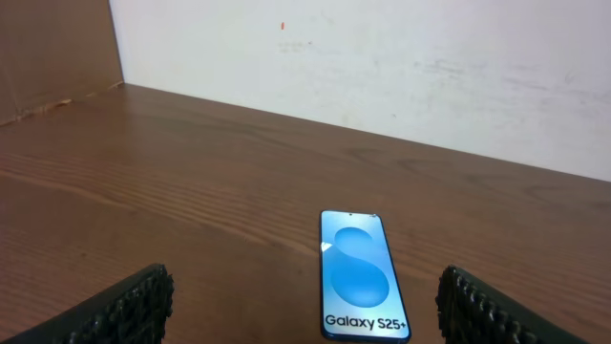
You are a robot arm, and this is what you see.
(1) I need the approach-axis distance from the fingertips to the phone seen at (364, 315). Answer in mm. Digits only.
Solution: 112
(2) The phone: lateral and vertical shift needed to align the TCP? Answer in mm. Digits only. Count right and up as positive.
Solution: (49, -153)
